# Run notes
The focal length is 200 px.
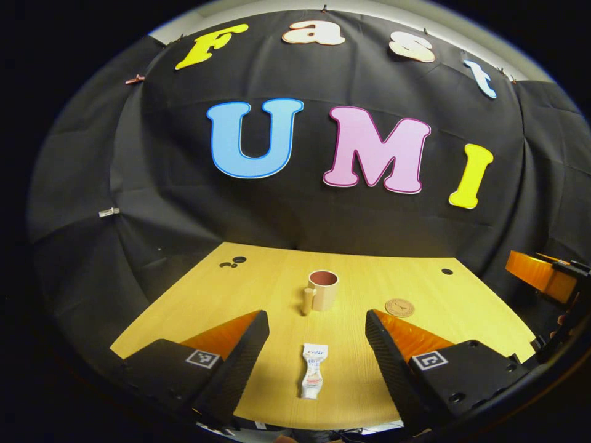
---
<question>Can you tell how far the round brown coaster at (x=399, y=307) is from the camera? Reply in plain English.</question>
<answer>Approximately 0.452 metres.</answer>
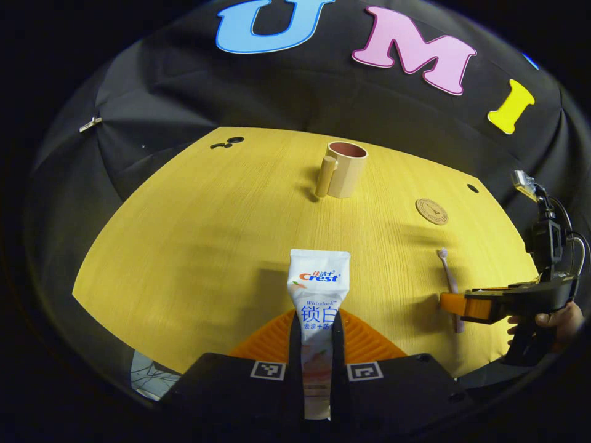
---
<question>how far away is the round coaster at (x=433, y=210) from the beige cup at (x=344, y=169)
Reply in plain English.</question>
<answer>approx 0.247 metres</answer>
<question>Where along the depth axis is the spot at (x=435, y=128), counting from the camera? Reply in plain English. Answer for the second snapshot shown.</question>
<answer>0.451 metres, roughly.</answer>
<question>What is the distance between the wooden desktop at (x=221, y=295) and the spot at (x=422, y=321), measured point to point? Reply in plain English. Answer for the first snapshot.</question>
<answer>approx 0.567 metres</answer>
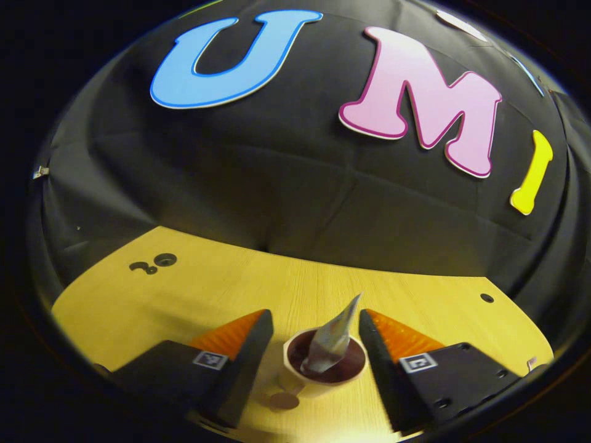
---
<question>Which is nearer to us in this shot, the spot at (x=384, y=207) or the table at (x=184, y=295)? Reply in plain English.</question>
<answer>the table at (x=184, y=295)</answer>
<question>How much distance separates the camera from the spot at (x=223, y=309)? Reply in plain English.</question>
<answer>It's about 0.268 metres away.</answer>
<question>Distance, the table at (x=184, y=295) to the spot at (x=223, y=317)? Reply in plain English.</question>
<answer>0.084 metres or so.</answer>
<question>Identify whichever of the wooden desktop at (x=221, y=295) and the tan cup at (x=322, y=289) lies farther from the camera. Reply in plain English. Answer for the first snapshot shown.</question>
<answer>That's the wooden desktop.</answer>
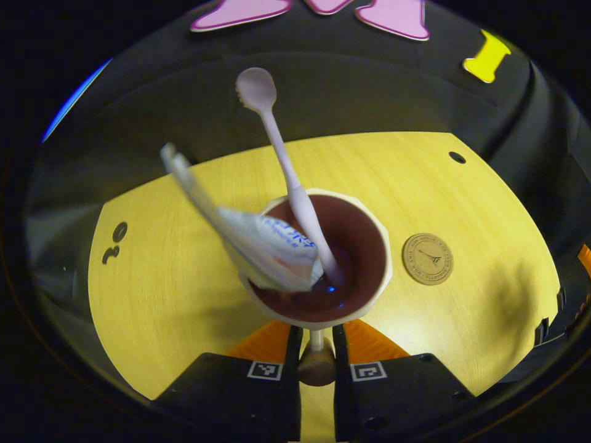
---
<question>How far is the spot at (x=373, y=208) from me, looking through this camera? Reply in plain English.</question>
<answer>0.297 metres or so.</answer>
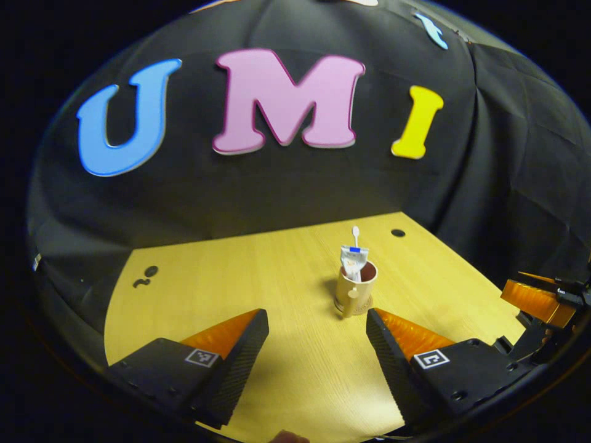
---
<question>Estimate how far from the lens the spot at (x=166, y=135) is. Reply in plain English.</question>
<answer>It's roughly 0.351 metres from the lens.</answer>
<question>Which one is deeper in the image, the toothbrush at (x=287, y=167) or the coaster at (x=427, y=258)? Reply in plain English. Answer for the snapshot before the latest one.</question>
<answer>That's the coaster.</answer>
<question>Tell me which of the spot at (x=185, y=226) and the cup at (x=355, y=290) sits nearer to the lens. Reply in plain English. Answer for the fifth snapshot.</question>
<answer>It's the cup at (x=355, y=290).</answer>
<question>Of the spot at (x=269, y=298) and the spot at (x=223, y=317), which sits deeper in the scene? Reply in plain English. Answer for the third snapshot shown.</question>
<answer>The spot at (x=269, y=298) is further.</answer>
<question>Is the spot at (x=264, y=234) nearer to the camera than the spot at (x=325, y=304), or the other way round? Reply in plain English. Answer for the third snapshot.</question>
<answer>The spot at (x=325, y=304), I think.</answer>
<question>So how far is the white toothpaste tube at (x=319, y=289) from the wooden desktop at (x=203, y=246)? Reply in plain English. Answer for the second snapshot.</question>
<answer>Approximately 0.218 metres.</answer>
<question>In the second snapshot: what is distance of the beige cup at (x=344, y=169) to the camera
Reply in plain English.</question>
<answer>0.322 metres, roughly.</answer>
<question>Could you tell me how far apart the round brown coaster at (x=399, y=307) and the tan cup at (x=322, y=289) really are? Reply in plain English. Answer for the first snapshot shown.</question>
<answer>Around 0.248 metres, point to point.</answer>
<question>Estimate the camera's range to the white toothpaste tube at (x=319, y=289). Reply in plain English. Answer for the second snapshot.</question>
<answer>Approximately 0.129 metres.</answer>
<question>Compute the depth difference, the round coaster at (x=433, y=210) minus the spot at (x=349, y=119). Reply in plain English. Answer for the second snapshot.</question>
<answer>Just about -0.149 metres.</answer>
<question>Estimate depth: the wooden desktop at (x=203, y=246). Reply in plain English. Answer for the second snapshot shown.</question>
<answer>Estimated at 0.279 metres.</answer>
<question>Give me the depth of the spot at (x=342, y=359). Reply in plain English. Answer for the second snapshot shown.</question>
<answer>It's 0.070 metres away.</answer>
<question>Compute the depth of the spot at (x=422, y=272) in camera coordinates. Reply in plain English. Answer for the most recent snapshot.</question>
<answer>Close to 0.457 metres.</answer>
